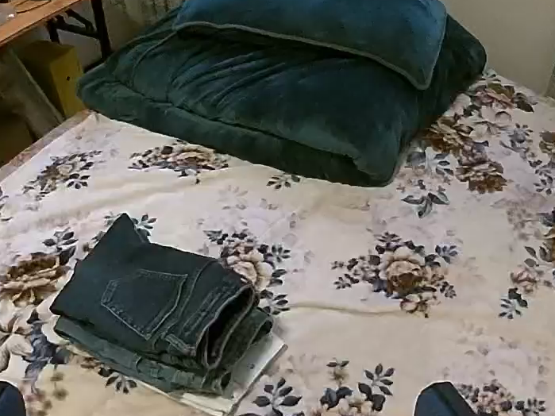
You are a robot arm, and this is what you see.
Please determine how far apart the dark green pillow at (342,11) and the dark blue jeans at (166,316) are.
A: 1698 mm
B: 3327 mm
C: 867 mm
C
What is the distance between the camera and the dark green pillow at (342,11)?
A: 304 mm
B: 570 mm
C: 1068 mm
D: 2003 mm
C
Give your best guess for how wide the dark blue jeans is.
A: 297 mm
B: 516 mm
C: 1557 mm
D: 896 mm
A
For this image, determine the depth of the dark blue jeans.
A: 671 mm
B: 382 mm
A
